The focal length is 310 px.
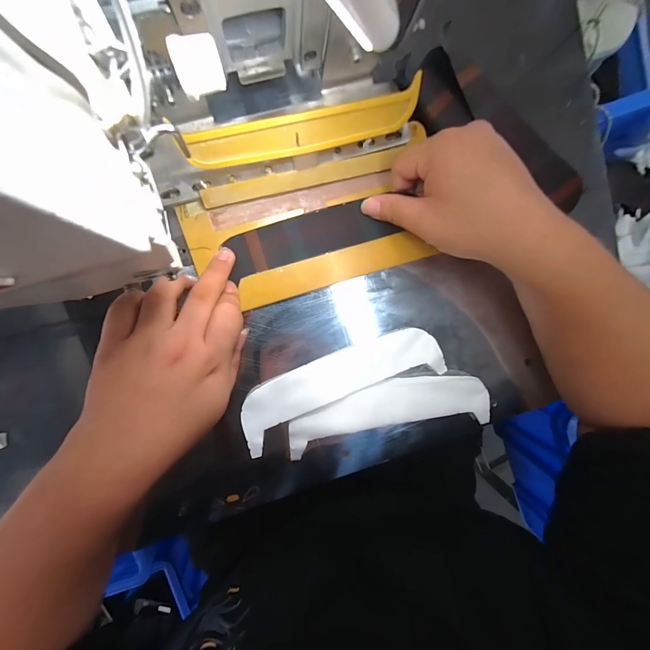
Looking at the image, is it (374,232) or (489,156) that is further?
(374,232)

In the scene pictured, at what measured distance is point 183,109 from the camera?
21.6 centimetres

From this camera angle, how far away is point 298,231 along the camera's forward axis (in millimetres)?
272

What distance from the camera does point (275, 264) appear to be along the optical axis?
27.2 cm

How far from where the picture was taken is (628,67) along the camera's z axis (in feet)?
2.57

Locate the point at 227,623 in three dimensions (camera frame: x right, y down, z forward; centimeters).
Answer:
(-7.5, 22.9, 23.4)

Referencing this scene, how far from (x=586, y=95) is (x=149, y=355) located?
45.0 cm

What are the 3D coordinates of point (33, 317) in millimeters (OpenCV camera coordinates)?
(-252, -6, 264)

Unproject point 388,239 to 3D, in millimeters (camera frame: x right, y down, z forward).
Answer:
(58, -77, 276)

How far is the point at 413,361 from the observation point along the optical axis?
0.975 ft

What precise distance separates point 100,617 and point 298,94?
85.6 centimetres

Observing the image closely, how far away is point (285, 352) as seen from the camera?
0.941ft

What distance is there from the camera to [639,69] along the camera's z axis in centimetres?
76.9

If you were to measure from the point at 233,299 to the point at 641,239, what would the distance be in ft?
2.28

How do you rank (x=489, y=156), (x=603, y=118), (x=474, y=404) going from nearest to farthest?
(x=489, y=156) < (x=474, y=404) < (x=603, y=118)

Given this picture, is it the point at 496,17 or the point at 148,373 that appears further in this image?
the point at 496,17

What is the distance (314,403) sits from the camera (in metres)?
0.28

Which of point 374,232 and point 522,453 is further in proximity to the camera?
point 522,453

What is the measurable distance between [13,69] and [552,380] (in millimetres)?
389

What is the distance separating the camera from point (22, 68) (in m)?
0.07

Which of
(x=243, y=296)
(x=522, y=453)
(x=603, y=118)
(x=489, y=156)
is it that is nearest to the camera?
(x=489, y=156)

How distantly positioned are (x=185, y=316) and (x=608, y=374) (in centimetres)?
37.0

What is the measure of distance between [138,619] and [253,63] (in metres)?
0.96
